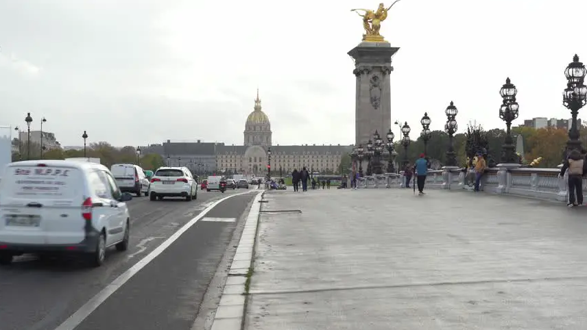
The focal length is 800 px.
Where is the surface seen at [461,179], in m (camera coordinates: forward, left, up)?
(42.08, -8.74, -0.74)

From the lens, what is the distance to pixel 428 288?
30.4 feet

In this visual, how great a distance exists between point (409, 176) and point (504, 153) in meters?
10.2

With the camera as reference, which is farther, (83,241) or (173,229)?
(173,229)

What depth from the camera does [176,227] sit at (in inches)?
810

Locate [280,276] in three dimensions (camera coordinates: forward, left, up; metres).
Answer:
(10.60, 0.17, -1.48)

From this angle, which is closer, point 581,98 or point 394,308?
point 394,308

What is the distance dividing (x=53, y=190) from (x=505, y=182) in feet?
78.5

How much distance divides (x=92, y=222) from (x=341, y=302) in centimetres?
521

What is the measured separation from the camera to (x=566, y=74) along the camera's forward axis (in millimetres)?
27077

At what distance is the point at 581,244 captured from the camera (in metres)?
13.4

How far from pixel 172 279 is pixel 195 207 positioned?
19651mm

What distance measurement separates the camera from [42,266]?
12443 millimetres

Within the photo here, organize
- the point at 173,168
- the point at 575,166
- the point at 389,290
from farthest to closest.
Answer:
the point at 173,168 → the point at 575,166 → the point at 389,290

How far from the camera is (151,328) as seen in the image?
7.83 meters

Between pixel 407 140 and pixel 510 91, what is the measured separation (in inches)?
1064

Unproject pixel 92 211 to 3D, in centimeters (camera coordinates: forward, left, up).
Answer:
(1232, 309, -71)

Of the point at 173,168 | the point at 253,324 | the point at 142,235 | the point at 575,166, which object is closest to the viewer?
the point at 253,324

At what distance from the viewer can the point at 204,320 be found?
27.1 ft

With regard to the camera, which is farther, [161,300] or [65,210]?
[65,210]

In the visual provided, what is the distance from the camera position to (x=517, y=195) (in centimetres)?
3116

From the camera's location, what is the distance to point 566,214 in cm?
2013

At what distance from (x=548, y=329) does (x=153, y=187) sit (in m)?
30.5
